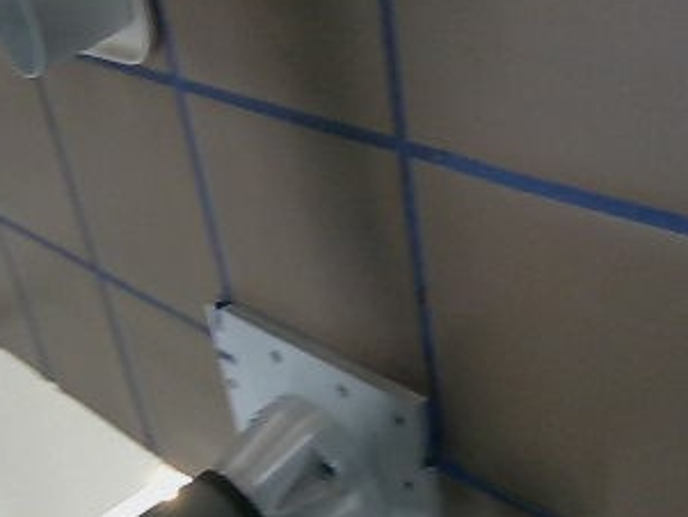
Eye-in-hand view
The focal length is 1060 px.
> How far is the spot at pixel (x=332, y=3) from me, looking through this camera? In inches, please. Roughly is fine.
approx. 24 inches
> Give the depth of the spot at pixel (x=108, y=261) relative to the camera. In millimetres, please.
approx. 1053 millimetres
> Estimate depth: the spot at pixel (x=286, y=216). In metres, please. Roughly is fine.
approx. 0.76 metres
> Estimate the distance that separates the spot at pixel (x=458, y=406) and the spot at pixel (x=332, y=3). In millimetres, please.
approx. 271 millimetres
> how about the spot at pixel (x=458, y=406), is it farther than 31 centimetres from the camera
yes
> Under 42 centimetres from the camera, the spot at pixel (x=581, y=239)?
no
